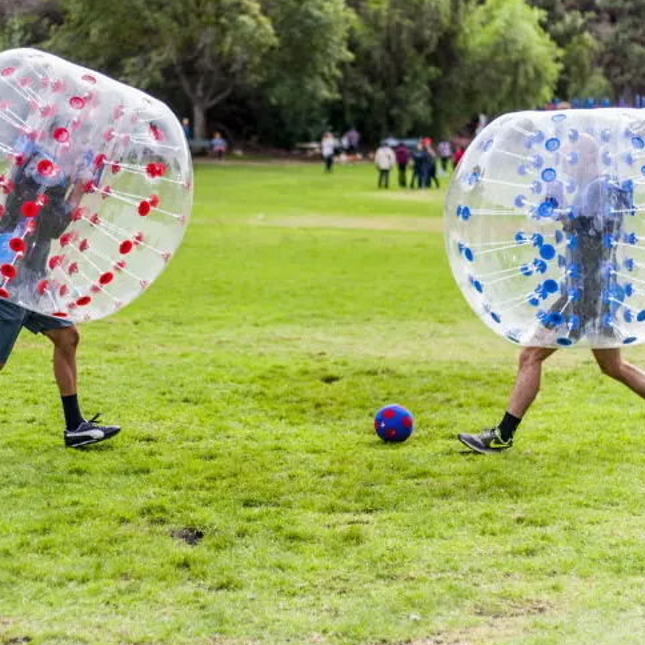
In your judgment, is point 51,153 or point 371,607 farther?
point 51,153

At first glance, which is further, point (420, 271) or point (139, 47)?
point (139, 47)

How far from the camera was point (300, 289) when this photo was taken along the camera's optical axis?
16637 millimetres

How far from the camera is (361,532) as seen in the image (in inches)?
280

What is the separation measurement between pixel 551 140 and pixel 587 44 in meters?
69.9

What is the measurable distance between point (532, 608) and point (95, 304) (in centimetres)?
345

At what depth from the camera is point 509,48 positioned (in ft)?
216

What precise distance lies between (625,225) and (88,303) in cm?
321

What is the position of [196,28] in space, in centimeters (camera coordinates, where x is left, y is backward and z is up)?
(488, -5338, 1138)

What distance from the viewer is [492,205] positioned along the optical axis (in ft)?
27.4

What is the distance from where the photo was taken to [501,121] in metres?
8.53

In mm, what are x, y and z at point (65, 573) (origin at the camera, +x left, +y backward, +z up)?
(1193, -6412, -1168)

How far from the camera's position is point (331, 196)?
3524cm

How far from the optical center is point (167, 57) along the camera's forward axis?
174 ft

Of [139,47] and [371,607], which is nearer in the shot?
[371,607]

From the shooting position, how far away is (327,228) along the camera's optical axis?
83.0 feet

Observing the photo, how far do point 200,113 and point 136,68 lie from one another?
175 inches

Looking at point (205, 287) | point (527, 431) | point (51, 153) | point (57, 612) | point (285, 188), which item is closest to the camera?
point (57, 612)

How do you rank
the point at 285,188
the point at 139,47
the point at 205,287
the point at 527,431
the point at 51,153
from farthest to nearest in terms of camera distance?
the point at 139,47 → the point at 285,188 → the point at 205,287 → the point at 527,431 → the point at 51,153

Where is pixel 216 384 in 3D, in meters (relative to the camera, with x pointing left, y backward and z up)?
(0.84, -10.96, -0.49)

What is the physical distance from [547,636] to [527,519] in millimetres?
1687

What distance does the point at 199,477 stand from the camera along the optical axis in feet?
26.7

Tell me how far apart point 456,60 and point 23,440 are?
60.3 metres
